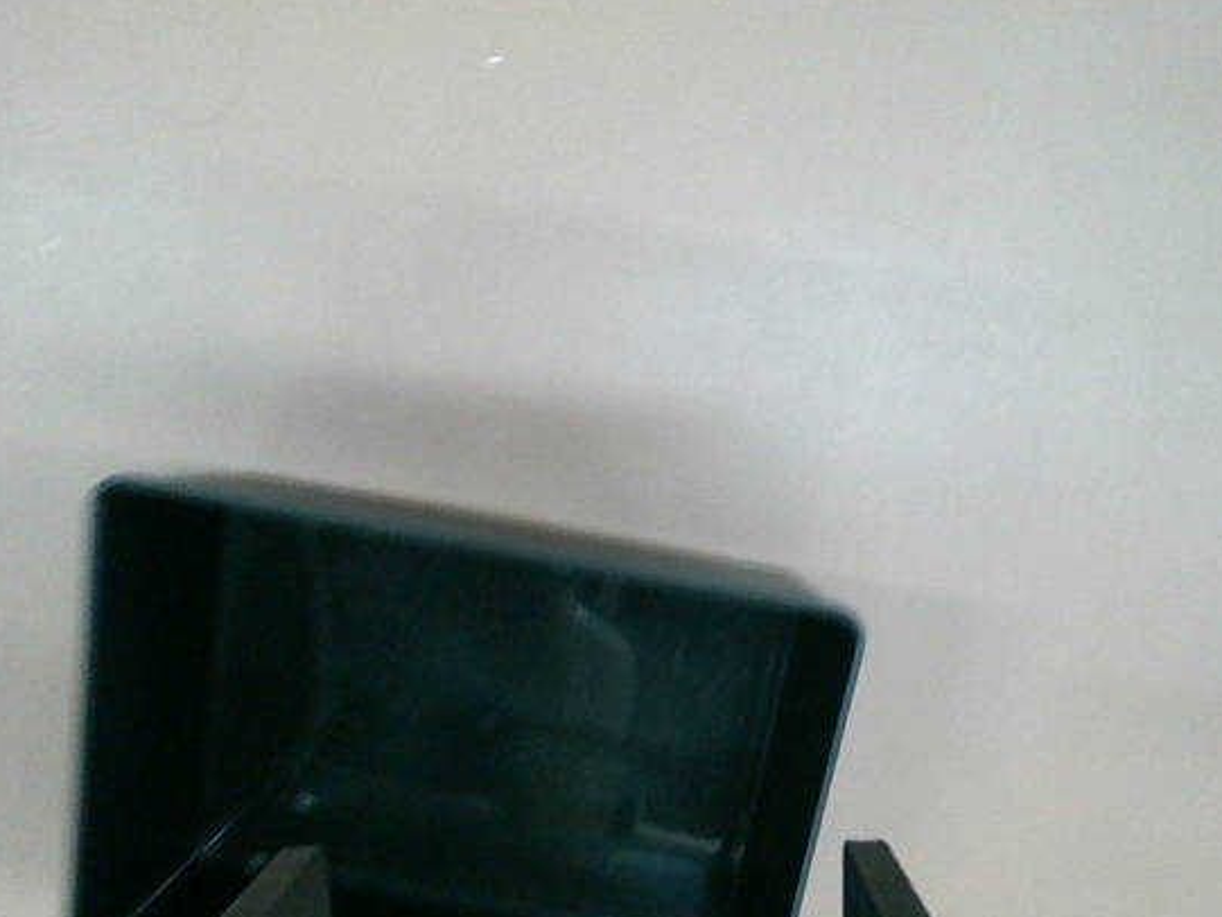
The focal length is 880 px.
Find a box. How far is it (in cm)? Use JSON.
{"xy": [798, 841], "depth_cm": 39.3}
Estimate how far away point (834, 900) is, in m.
0.484
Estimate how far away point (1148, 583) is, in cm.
44.2
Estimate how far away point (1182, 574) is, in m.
0.440
